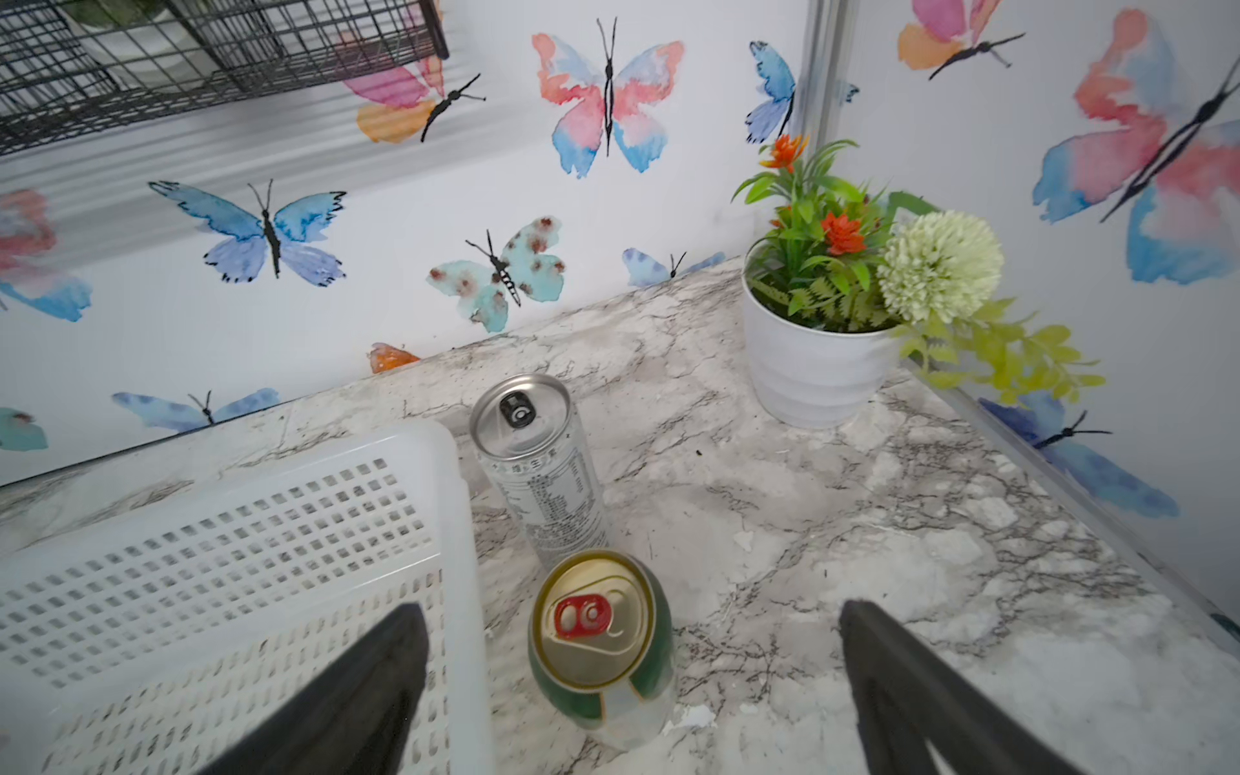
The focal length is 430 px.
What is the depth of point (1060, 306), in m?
0.328
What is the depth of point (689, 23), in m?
0.410
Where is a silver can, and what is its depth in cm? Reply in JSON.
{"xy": [527, 431], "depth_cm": 21.7}
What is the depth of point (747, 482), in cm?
34.4
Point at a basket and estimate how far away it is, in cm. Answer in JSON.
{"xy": [174, 615], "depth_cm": 28.6}
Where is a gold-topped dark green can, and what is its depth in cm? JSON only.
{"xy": [600, 620], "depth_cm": 18.2}
